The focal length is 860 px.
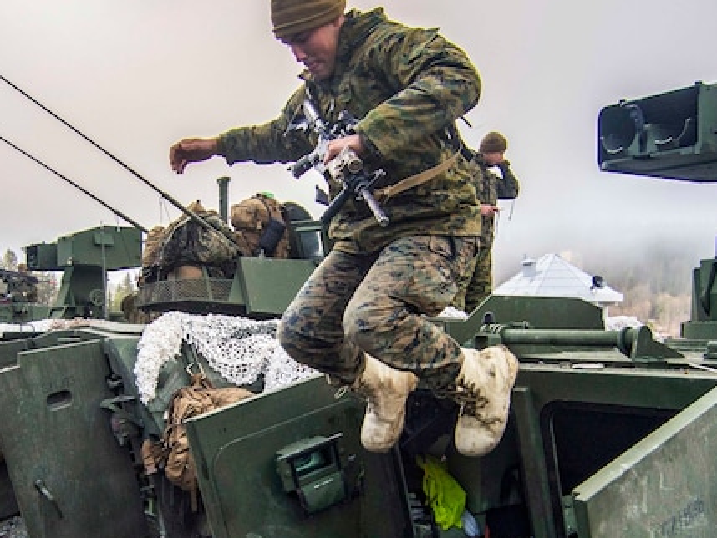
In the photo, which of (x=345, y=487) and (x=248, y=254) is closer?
(x=345, y=487)

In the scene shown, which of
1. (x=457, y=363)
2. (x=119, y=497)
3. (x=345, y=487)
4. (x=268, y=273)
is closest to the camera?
(x=457, y=363)

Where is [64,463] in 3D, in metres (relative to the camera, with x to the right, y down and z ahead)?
(-1.57, 1.04, 4.35)

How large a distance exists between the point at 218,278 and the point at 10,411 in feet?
5.77

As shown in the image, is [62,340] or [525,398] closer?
[525,398]

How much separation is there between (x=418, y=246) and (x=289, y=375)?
1283 mm

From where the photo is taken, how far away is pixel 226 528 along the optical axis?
266 centimetres

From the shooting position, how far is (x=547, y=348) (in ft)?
8.88

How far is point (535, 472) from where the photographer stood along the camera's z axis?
8.23 ft

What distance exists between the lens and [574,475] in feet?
10.1

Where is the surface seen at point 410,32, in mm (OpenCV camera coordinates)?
(139, -675, 2659)

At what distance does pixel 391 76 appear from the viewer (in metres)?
2.67

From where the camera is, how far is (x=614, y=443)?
9.59 feet

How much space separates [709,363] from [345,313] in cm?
105

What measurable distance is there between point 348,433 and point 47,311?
8584 millimetres

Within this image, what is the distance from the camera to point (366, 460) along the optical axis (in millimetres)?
2988

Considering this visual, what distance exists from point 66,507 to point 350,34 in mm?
2920

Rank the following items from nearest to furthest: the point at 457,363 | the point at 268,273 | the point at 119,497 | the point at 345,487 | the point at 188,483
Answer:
the point at 457,363 → the point at 345,487 → the point at 188,483 → the point at 119,497 → the point at 268,273

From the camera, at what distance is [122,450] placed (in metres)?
4.57

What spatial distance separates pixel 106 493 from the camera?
4501mm

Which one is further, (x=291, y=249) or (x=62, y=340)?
(x=291, y=249)

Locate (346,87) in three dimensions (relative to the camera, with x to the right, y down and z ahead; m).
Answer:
(-0.05, -0.55, 2.78)

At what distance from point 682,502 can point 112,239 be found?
28.4 feet
